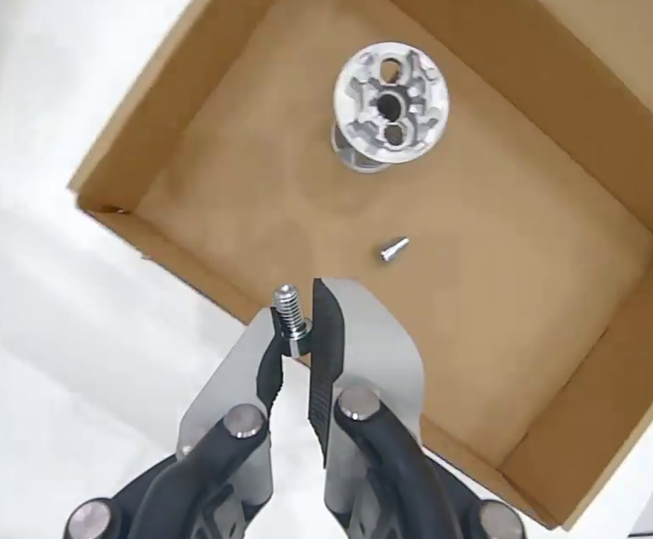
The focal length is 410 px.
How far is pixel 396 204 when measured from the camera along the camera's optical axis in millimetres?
275

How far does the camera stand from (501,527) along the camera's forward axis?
6.7 centimetres

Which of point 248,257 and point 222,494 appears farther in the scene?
point 248,257

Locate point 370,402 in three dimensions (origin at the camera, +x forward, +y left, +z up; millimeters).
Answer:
(84, -9, -28)

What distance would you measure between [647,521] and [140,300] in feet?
4.38

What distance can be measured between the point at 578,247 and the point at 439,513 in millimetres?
279

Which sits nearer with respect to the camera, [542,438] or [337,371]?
[337,371]

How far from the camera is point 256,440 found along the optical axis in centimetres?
8.0

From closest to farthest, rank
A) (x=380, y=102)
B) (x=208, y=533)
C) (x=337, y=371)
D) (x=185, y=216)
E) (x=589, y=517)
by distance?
(x=208, y=533) < (x=337, y=371) < (x=380, y=102) < (x=185, y=216) < (x=589, y=517)

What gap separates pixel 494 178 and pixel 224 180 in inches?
7.17

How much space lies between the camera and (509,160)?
0.913 ft

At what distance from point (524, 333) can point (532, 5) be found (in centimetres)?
20.1

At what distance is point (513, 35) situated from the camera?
22.1cm

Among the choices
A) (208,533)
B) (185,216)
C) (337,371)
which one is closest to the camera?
(208,533)

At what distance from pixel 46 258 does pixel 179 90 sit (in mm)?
142

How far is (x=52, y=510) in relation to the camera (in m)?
0.27

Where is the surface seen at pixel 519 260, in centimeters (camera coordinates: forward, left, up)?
(28.3, -13.4, 0.5)

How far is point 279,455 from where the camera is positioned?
0.28 m

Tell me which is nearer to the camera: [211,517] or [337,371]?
[211,517]

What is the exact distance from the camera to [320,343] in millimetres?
114

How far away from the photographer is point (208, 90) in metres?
0.24

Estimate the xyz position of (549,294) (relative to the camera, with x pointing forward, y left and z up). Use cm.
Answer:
(28.6, -15.8, -1.9)

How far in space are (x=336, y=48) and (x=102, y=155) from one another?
0.550 ft
